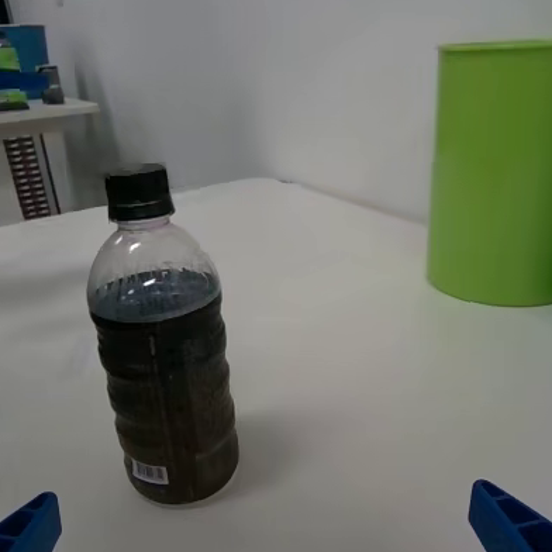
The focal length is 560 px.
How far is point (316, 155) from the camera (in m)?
0.904
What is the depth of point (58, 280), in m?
0.644
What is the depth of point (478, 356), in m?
0.439
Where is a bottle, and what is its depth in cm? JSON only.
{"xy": [165, 344], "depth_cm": 26.9}
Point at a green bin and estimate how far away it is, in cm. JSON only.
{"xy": [516, 172], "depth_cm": 45.0}
